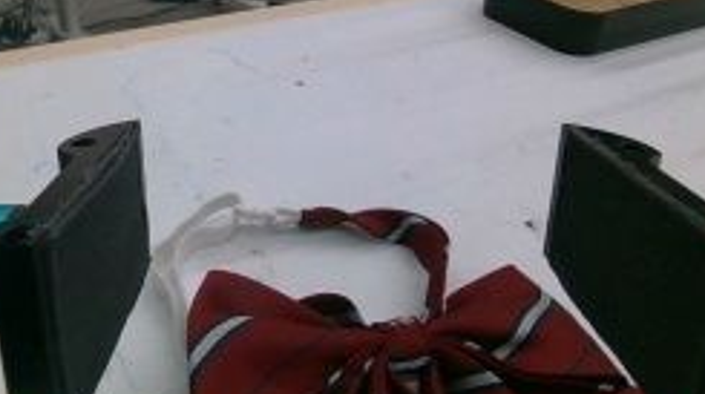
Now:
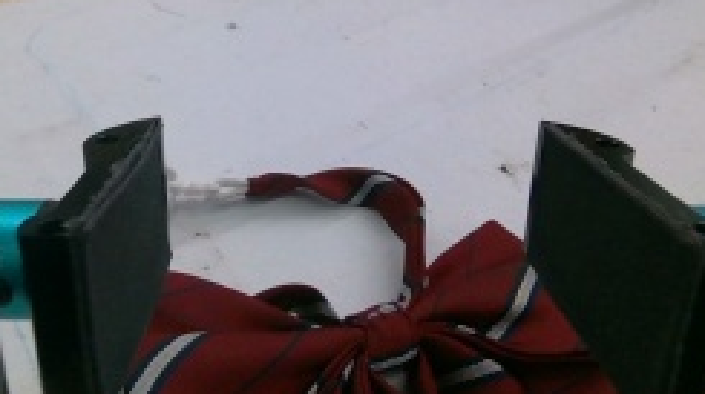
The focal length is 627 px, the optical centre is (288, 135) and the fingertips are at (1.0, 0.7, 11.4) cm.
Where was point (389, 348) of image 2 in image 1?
[405, 351]
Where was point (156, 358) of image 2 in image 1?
[213, 330]
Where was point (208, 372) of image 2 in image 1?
[253, 347]
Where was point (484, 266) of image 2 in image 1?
[498, 299]
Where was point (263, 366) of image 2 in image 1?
[297, 350]
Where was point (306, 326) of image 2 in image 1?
[337, 326]
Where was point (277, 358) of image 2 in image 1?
[310, 345]
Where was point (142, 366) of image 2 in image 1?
[200, 336]
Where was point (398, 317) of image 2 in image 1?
[415, 328]
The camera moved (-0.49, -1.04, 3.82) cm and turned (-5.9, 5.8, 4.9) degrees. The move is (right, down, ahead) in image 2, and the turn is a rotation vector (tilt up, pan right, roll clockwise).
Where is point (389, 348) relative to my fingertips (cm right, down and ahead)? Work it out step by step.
Match in image 1: (405, 351)
Lens distortion: small
Corrected for the turn = (405, 351) rotated by (5.9, -5.8, -4.9) degrees = (352, 271)
Parallax in y = 271 - 348 = -77 px
Pixels from centre = 271 - 135 = 136 px
Depth = (focal length * move down - pixels from centre * move ahead) / parallax = (627 * (-1.04) - 136 * 3.82) / (-77) = (-652.08 - 519.52) / (-77) = -1171.6 / (-77) = 15.2 cm
Right of the camera = (x - centre x) * depth / focal length = (389 - 288) * 15.2 / 627 = 2.4 cm
Down from the camera = (y - centre y) * depth / focal length = (348 - 135) * 15.2 / 627 = 5.2 cm
From the fingertips = (right, down, depth) - fingertips = (2.4, 5.2, 15.2) - (1.0, 0.7, 11.4) = (1.4, 4.5, 3.8) cm
Between the fingers? no
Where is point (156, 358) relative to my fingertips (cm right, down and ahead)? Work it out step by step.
Match in image 1: (213, 330)
Lens distortion: small
Corrected for the turn = (213, 330) rotated by (5.9, -5.8, -4.9) degrees = (165, 272)
Parallax in y = 272 - 358 = -86 px
Pixels from centre = 272 - 135 = 137 px
Depth = (focal length * move down - pixels from centre * move ahead) / parallax = (627 * (-1.04) - 137 * 3.82) / (-86) = (-652.08 - 523.34) / (-86) = -1175.42 / (-86) = 13.7 cm
Right of the camera = (x - centre x) * depth / focal length = (156 - 288) * 13.7 / 627 = -2.9 cm
Down from the camera = (y - centre y) * depth / focal length = (358 - 135) * 13.7 / 627 = 4.9 cm
From the fingertips = (right, down, depth) - fingertips = (-2.9, 4.9, 13.7) - (1.0, 0.7, 11.4) = (-3.9, 4.2, 2.3) cm
Between the fingers? no
